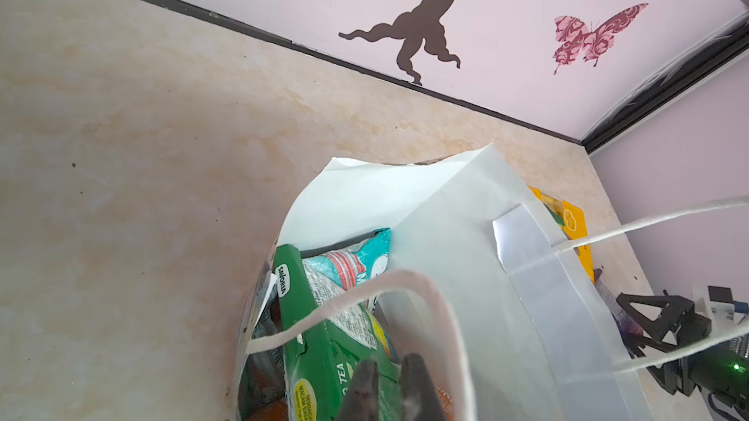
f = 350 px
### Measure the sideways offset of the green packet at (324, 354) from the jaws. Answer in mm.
33 to the left

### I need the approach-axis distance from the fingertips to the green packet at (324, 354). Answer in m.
0.071

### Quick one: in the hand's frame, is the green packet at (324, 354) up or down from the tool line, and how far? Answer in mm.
79 down

